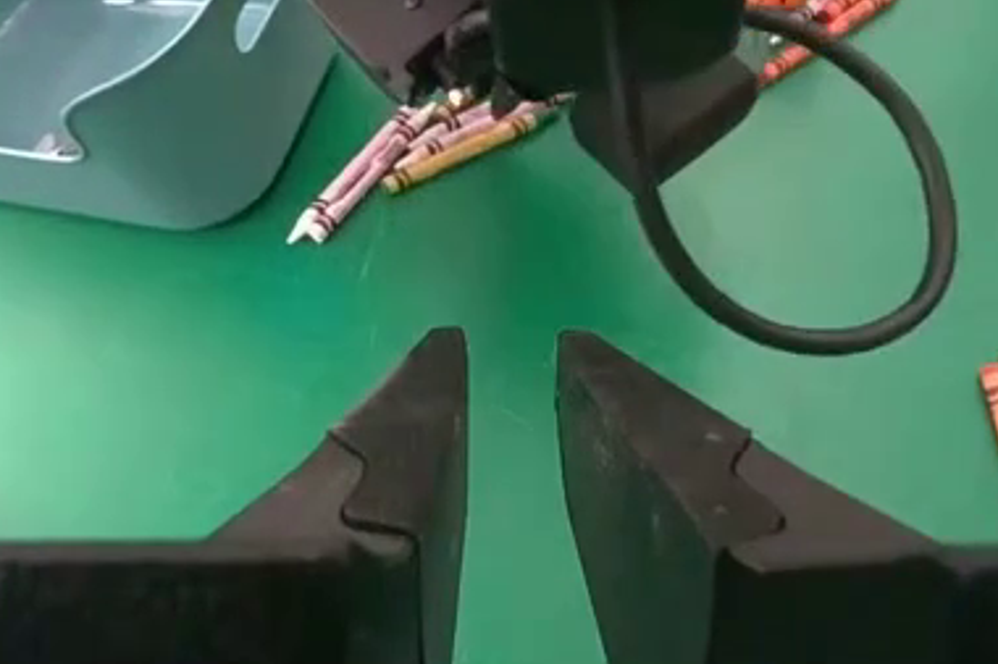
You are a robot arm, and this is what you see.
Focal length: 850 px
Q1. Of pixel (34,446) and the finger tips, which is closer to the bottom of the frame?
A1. pixel (34,446)

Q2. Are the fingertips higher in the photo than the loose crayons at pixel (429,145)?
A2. no

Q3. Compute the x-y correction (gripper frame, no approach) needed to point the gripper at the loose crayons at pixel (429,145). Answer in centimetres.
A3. 1.4 cm to the left, 5.0 cm down

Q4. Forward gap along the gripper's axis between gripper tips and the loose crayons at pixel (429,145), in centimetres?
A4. 29.5 cm

